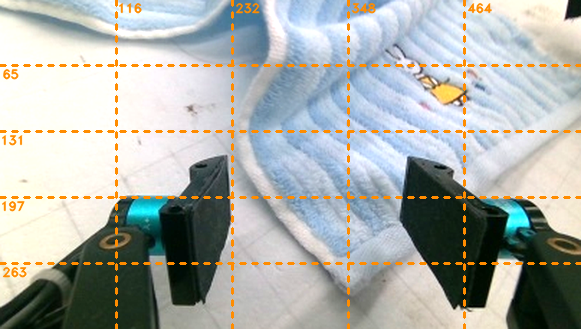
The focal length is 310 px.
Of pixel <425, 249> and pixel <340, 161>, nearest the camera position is pixel <425, 249>.
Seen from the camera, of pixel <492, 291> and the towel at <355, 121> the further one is the towel at <355, 121>.
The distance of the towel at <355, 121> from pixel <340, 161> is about 2.8 centimetres.
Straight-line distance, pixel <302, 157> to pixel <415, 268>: 6.3 centimetres.
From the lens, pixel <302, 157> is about 13.8 centimetres away.
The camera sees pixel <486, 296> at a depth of 6.9 centimetres.
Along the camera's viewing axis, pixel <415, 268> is 11.9 centimetres out.
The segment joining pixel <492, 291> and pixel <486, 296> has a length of 6.5 centimetres.
